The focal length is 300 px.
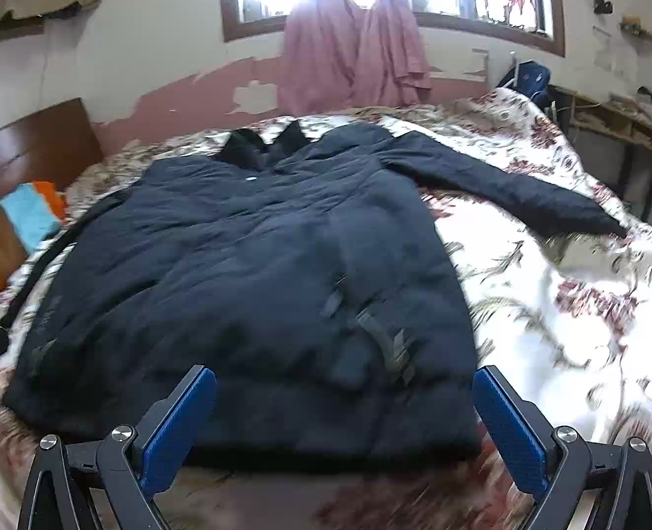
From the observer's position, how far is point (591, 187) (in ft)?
1.968

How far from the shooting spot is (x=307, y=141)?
62.7 centimetres

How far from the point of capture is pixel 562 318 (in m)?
0.226

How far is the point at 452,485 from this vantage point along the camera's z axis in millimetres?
142

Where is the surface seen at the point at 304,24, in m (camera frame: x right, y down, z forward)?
(-0.111, -1.053, 1.022)

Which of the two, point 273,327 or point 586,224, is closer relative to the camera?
point 273,327

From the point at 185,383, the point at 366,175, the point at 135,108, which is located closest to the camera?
the point at 185,383

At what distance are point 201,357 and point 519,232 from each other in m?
0.376

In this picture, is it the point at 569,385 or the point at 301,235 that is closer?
the point at 569,385

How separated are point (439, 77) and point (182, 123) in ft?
4.153

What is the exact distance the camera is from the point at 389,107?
1.214 metres

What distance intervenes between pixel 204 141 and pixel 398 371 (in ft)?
3.849

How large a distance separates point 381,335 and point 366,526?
0.139m

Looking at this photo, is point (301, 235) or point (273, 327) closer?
point (273, 327)

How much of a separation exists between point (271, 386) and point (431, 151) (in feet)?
1.501

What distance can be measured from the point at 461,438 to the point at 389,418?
0.041 m

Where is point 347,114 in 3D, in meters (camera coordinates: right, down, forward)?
(0.084, -0.625, 1.154)

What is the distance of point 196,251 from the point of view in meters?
0.346

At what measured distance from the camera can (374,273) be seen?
240 millimetres

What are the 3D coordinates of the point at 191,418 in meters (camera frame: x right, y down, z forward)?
(-0.047, 0.051, 0.087)

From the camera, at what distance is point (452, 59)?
1.112 m

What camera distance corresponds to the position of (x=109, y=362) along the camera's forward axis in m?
0.201

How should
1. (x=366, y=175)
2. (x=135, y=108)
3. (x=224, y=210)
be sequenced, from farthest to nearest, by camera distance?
(x=135, y=108) → (x=224, y=210) → (x=366, y=175)
